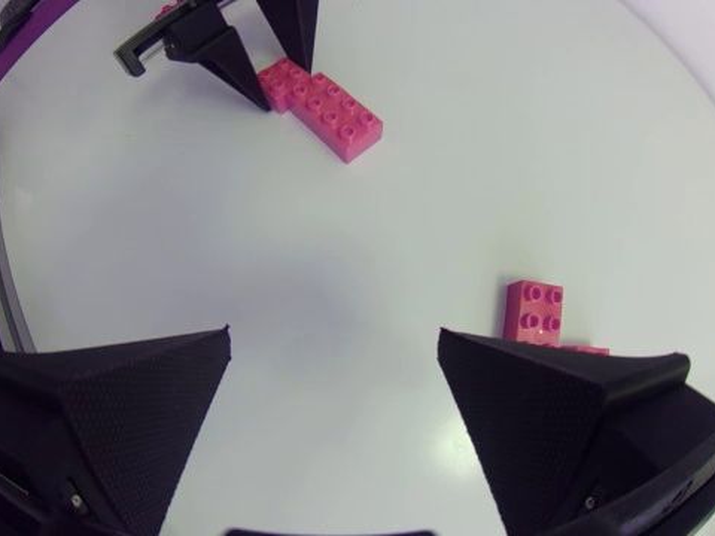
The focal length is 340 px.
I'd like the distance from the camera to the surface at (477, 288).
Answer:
That's 198 millimetres.
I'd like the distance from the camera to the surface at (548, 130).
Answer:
That's 223 millimetres.
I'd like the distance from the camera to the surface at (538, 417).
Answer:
That's 61 millimetres.
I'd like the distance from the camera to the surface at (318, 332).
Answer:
That's 191 millimetres.
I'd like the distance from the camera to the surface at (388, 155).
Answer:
That's 214 millimetres.
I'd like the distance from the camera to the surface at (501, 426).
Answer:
That's 76 millimetres.
